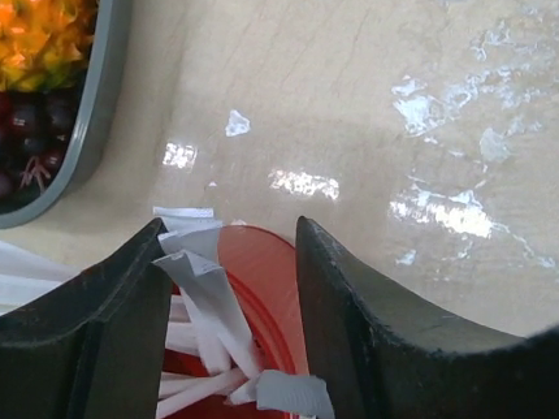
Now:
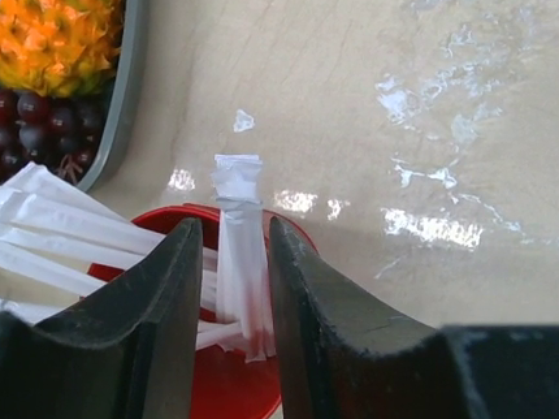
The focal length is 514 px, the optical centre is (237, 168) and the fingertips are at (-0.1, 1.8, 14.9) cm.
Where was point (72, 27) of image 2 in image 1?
[33, 12]
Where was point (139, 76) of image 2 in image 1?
[118, 67]
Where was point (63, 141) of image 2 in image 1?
[27, 142]
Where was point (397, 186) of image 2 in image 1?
[412, 209]
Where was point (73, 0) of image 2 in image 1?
out of view
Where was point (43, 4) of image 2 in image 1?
out of view
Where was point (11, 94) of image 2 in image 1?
out of view
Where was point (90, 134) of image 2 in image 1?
[60, 134]
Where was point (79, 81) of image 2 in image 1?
[45, 74]
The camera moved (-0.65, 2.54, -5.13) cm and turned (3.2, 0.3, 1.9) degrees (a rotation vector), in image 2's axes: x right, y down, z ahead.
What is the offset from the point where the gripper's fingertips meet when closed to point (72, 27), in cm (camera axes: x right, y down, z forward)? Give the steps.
In image 1: (33, 12)
Lens distortion: small
Corrected for the turn = (33, 12) rotated by (-3.2, -0.3, -1.9) degrees = (28, 49)
Parallax in x = 28 − 72 = -44 px
Pixels from centre = 28 − 237 = -209 px
Depth = (focal length × move right − pixels from centre × move ahead) / parallax = (514 × (-0.65) − (-209) × (-5.13)) / (-44) = (-334.1 − 1072.17) / (-44) = -1406.27 / (-44) = 32.0 cm
Right of the camera = (x − centre x) × depth / focal length = (72 − 237) × 32.0 / 514 = -10.3 cm
Down from the camera = (y − centre y) × depth / focal length = (27 − 168) × 32.0 / 514 = -8.8 cm
Offset = (right, down, depth) − fingertips = (-10.3, -8.8, 32.0) − (-0.1, 1.8, 14.9) = (-10.2, -10.6, 17.1) cm
If I closed now, would that point be between the fingertips? no
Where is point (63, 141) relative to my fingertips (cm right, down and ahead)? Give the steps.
In image 1: (27, 142)
Lens distortion: small
Corrected for the turn = (27, 142) rotated by (-3.2, -0.3, -1.9) degrees = (24, 178)
Parallax in x = 24 − 63 = -39 px
Pixels from centre = 24 − 237 = -213 px
Depth = (focal length × move right − pixels from centre × move ahead) / parallax = (514 × (-0.65) − (-213) × (-5.13)) / (-39) = (-334.1 − 1092.69) / (-39) = -1426.79 / (-39) = 36.6 cm
Right of the camera ≈ -12.6 cm
Down from the camera ≈ -1.9 cm
Offset = (right, down, depth) − fingertips = (-12.6, -1.9, 36.6) − (-0.1, 1.8, 14.9) = (-12.5, -3.7, 21.7) cm
If I closed now, would that point be between the fingertips? no
